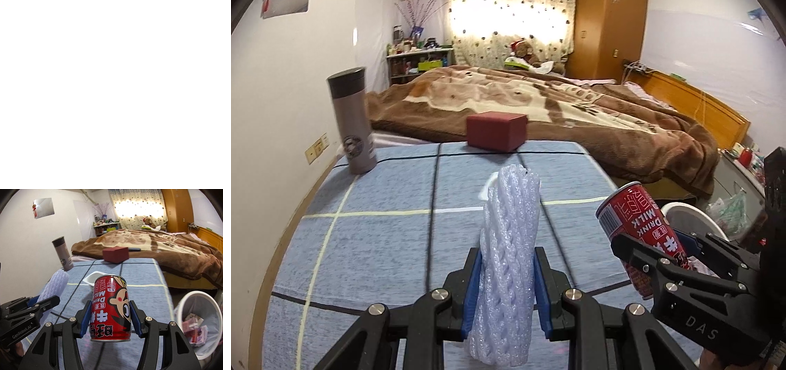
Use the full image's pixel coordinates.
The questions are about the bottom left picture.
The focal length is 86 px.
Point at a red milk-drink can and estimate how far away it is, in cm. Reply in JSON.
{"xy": [110, 307], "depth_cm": 8.9}
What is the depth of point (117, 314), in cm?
8.6
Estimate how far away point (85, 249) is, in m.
0.709
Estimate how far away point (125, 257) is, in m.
0.414
